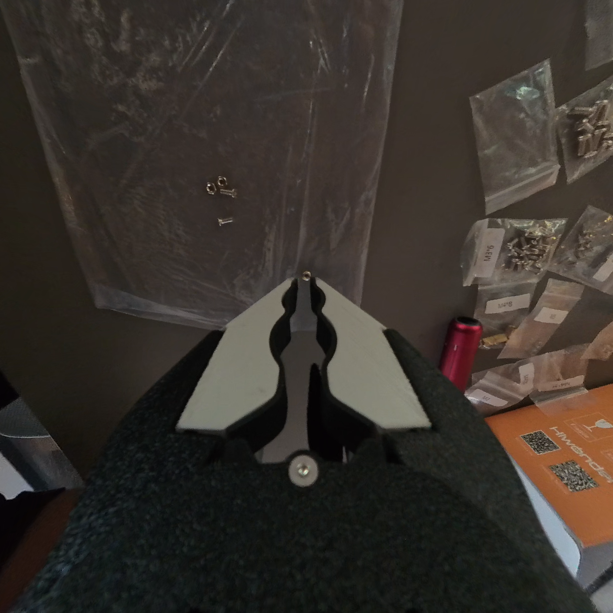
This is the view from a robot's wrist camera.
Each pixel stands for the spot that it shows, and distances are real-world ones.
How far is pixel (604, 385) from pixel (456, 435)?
Roughly 0.251 meters
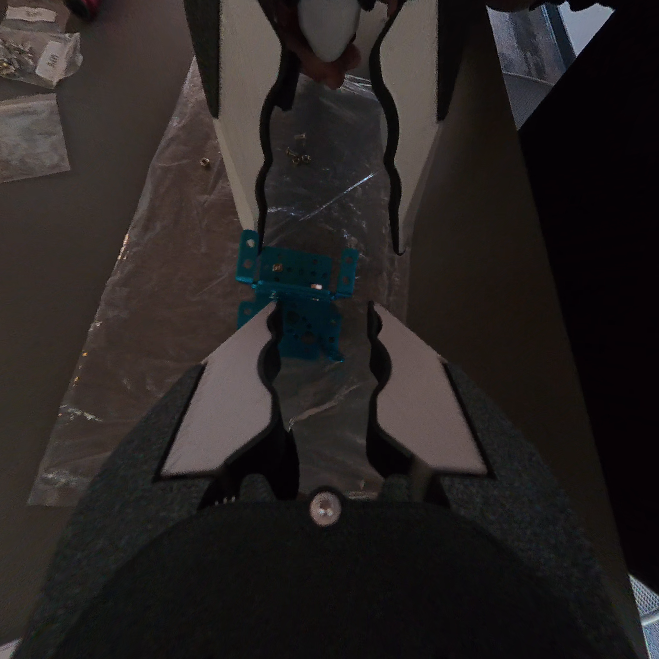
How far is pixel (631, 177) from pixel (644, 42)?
Roughly 0.082 meters
